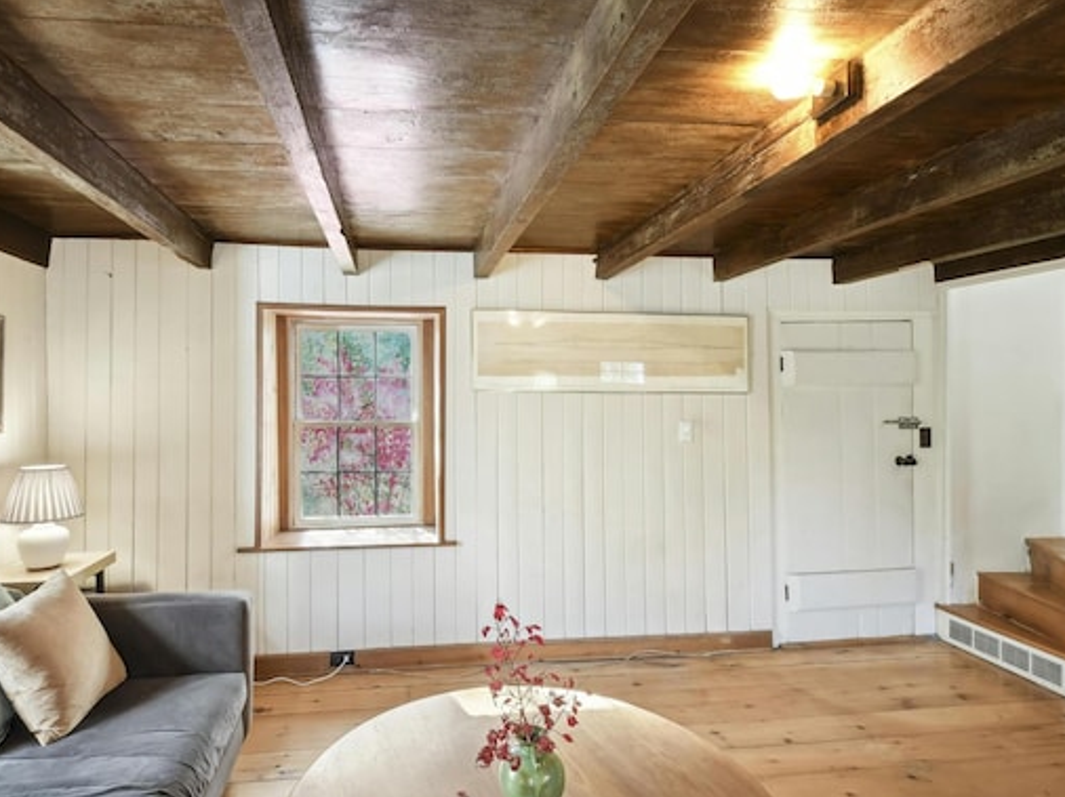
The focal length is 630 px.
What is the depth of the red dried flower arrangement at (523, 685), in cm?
137.5
